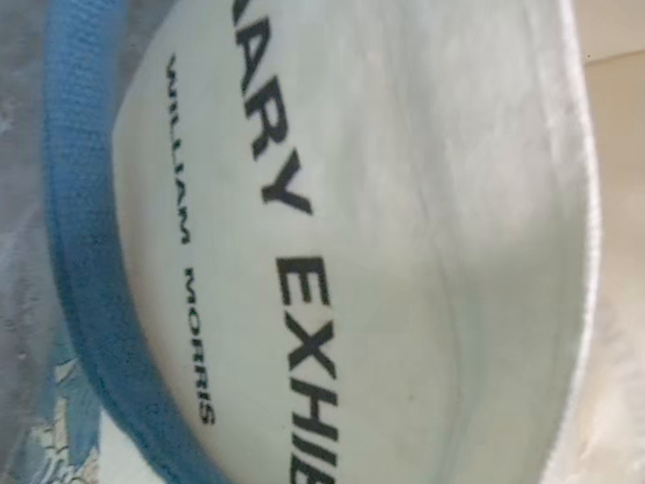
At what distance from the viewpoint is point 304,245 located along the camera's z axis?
11.5cm

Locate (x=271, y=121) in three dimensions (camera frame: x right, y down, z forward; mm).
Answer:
(-9, -20, 123)

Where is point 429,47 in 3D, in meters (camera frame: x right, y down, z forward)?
(0.016, -0.025, 0.089)

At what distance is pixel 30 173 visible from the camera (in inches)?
11.91

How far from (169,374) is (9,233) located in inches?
6.81

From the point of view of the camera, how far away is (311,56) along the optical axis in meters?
0.11

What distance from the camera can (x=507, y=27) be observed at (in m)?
0.08

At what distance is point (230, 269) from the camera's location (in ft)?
0.45

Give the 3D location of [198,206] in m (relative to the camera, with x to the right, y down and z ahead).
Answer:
(-0.027, -0.006, 0.147)

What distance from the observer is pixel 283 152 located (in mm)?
120

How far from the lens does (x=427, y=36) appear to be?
0.294ft

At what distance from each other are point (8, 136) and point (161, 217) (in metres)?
0.17

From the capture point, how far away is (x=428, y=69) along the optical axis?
9.0 centimetres

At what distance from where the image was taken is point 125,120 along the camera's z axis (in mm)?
184
